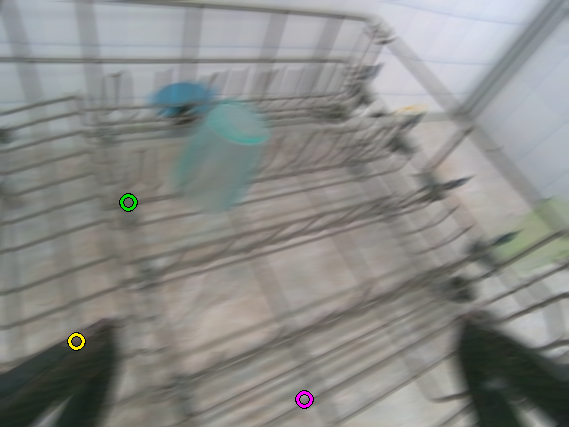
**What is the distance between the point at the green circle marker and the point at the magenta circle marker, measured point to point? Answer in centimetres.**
About 26.2 cm.

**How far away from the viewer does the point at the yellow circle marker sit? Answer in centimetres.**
About 7.7 cm.

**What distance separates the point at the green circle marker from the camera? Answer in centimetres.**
About 35.6 cm.

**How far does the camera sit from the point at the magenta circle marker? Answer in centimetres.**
About 33.2 cm.

